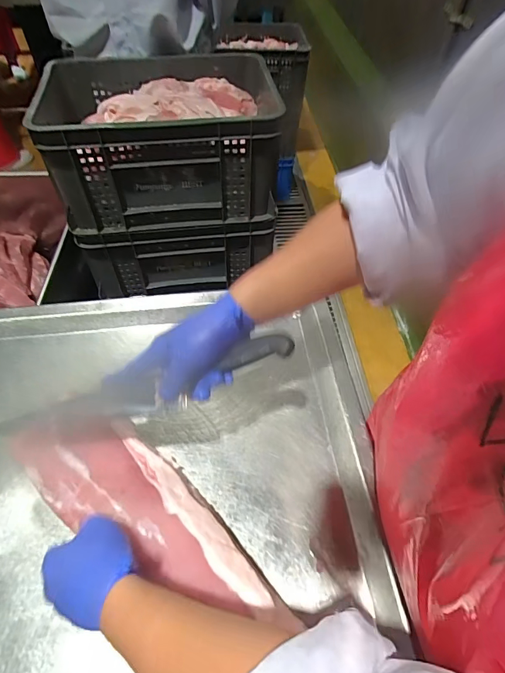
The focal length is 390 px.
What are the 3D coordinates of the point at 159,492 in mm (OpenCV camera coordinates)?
(-106, 178, 446)

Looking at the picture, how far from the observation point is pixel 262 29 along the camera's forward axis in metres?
1.781

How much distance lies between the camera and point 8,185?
1.254m

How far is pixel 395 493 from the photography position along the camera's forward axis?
35.9 cm

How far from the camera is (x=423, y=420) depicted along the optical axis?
31.3 centimetres

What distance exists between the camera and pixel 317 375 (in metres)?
0.592

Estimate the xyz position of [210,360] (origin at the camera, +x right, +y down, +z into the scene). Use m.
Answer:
(-0.044, 0.025, 0.411)

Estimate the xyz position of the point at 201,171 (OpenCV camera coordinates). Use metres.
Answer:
(-0.111, -0.362, 0.857)

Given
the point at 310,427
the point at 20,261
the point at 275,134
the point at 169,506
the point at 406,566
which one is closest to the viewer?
the point at 406,566

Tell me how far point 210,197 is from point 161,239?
0.163 meters

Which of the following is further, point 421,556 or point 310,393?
point 310,393

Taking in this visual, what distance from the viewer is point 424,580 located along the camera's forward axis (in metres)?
0.294

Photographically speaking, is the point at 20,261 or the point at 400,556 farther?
the point at 20,261

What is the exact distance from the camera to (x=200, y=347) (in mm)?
398

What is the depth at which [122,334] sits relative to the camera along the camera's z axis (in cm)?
63.9

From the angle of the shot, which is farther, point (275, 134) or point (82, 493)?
point (275, 134)

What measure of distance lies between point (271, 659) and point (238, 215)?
2.897 ft

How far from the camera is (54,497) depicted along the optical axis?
1.507ft

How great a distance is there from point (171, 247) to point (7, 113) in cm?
193.7

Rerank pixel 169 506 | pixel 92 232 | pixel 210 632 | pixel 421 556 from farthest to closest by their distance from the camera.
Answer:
pixel 92 232
pixel 169 506
pixel 421 556
pixel 210 632

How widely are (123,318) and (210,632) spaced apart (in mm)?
480

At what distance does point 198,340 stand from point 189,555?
0.738ft

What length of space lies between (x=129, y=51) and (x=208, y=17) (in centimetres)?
24.8
